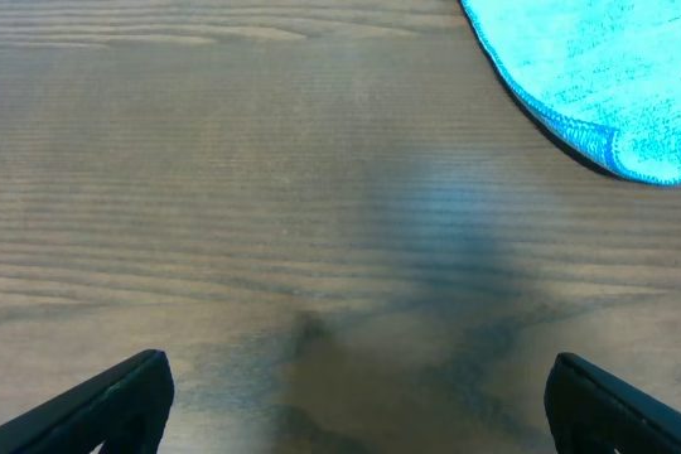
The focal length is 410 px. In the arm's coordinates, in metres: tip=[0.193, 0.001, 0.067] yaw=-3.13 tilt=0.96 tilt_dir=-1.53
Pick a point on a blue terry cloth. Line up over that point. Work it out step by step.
Blue terry cloth: pixel (627, 71)
Spot straight below the gripper: (359, 406)
Offset right in the image: about 0.152 m
Offset up in the image: about 0.174 m
Image right, in the arm's axes = (cos(yaw), sin(yaw)) = (cos(-3.13), sin(-3.13)) = (-1.000, -0.012)
Image up, in the arm's axes = (-sin(yaw), cos(yaw)) = (0.012, -1.000)
Move = offset right * image right + offset up * image up = 0.152 * (-1.000, -0.012) + 0.174 * (0.012, -1.000) = (-0.150, -0.176) m
Target = tip + move = (0.193, 0.001) + (-0.150, -0.176) = (0.043, -0.175) m
Distance to move = sqrt((-0.150)^2 + (-0.176)^2) = 0.231 m
Lined up before the move (within 0.02 m)? 0.231 >= 0.02, so no
